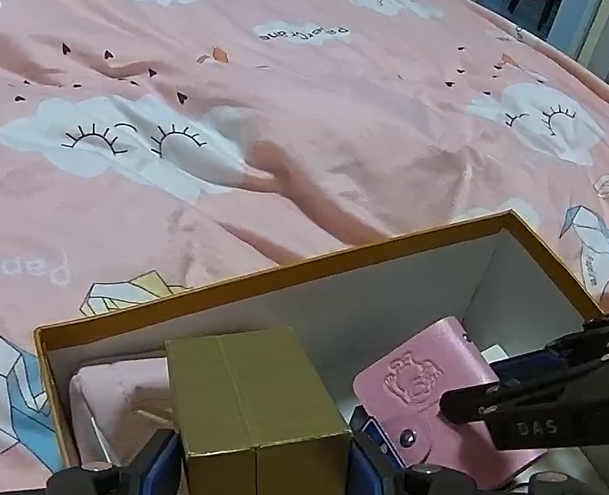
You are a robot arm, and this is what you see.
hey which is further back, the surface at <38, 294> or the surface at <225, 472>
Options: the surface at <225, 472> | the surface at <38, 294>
the surface at <38, 294>
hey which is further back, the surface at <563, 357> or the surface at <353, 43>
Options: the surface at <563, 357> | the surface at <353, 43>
the surface at <353, 43>
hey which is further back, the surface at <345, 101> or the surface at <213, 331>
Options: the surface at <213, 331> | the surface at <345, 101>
the surface at <345, 101>
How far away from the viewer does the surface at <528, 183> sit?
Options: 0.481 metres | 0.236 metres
0.481 metres
